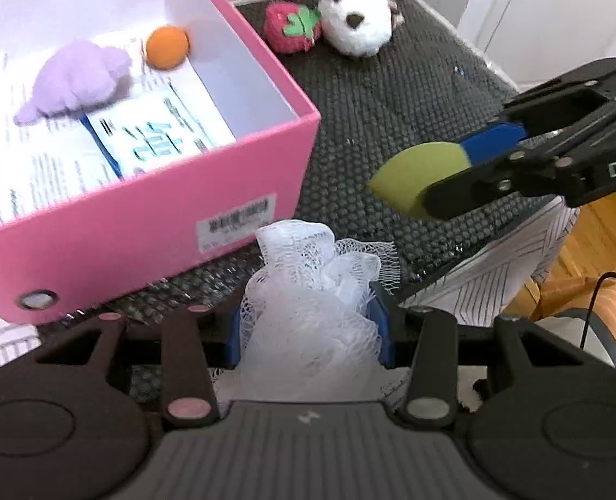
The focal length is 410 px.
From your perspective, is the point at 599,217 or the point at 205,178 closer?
the point at 205,178

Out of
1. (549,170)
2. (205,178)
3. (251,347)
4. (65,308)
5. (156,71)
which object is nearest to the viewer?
(251,347)

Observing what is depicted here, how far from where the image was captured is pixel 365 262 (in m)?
0.150

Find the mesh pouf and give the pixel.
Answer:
(313,295)

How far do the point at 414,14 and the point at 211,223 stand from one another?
443 mm

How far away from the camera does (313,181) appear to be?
1.027 feet

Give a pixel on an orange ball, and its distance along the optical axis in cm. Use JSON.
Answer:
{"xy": [166, 46], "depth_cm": 31.7}

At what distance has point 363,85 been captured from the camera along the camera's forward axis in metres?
0.382

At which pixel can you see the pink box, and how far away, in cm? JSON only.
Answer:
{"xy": [171, 231], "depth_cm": 20.5}

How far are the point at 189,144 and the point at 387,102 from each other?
0.200 meters

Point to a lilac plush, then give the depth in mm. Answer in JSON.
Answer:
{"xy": [80, 81], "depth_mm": 261}

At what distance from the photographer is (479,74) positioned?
431 mm

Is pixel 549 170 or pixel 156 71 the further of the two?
pixel 156 71

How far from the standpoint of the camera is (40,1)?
26.6 centimetres

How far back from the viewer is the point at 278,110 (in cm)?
22.6

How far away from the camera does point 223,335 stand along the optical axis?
100 mm

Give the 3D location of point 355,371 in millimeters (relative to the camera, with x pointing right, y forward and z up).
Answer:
(14, 114, -36)

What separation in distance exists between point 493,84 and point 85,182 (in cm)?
44.8

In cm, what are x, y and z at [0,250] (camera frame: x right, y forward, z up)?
(-13.4, 14.1, -0.5)

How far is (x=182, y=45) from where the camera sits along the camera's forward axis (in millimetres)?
324

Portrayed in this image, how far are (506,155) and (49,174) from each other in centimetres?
30.8
